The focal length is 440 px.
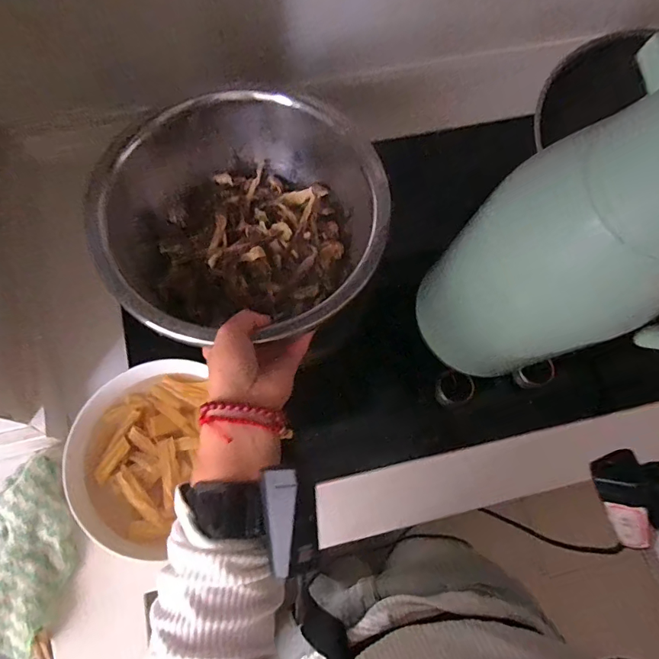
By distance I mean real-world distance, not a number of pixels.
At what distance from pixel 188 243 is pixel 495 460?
0.426 metres

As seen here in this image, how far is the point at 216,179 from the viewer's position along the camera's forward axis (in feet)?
1.732

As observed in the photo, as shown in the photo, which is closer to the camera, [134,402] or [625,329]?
[625,329]

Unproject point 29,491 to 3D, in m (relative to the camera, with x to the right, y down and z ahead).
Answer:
(-0.320, 0.174, 0.453)

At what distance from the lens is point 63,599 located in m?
0.443

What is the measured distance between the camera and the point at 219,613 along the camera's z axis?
0.855 feet

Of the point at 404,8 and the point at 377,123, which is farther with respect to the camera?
the point at 377,123

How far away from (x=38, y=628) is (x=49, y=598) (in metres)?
0.027

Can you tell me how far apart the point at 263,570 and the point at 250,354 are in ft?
0.497

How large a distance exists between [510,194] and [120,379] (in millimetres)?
413

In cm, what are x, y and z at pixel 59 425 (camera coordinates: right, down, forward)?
(-30.8, 11.1, 49.0)

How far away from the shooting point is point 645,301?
286 mm

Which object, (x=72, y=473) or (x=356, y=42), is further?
(x=356, y=42)

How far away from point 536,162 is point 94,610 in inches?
23.27

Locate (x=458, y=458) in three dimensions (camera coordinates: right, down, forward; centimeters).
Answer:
(14.8, 15.2, 50.6)

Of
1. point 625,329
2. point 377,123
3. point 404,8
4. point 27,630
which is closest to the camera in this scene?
point 625,329

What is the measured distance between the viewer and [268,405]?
12.44 inches

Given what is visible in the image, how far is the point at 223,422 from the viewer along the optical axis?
30.4 cm

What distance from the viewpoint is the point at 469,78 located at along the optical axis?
27.11 inches

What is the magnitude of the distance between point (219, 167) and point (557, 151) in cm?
36.5

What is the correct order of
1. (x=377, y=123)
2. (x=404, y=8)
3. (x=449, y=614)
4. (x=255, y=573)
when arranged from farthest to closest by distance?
(x=377, y=123) > (x=404, y=8) > (x=449, y=614) > (x=255, y=573)

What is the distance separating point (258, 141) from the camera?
50.3cm

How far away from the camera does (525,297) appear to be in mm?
366
